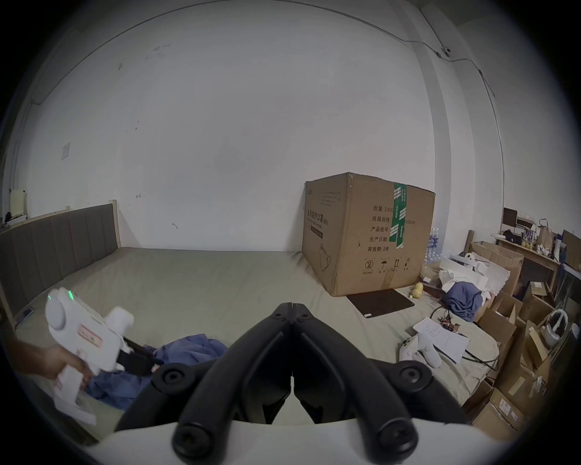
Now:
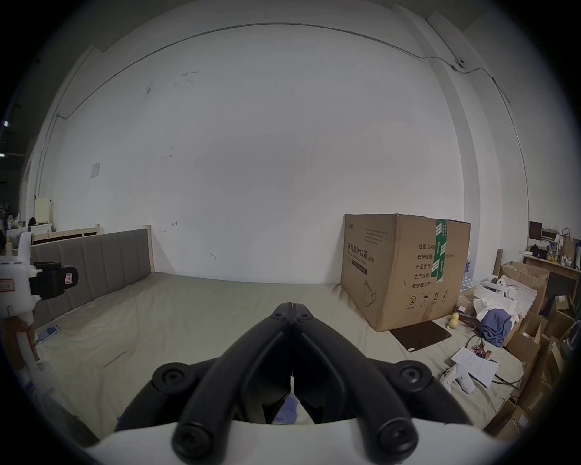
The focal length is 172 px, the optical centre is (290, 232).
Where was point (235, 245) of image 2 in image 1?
[196, 213]
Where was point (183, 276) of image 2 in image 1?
[147, 248]
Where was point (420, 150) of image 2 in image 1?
[389, 124]
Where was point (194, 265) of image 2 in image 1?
[157, 237]
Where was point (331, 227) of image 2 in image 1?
[291, 194]
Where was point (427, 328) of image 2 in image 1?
[388, 296]
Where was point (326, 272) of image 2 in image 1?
[287, 240]
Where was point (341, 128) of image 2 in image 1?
[306, 98]
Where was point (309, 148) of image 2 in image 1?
[271, 116]
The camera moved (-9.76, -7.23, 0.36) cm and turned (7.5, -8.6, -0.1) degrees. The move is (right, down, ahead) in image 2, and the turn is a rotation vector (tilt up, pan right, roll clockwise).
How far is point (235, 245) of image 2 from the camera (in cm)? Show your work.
Same point in image 1: (196, 213)
Lens distortion: too large to triangulate
Depth by eye ≈ 115.2 cm
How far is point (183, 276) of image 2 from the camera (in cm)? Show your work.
Same point in image 1: (147, 248)
Lens distortion: too large to triangulate
Depth by eye ≈ 111.3 cm
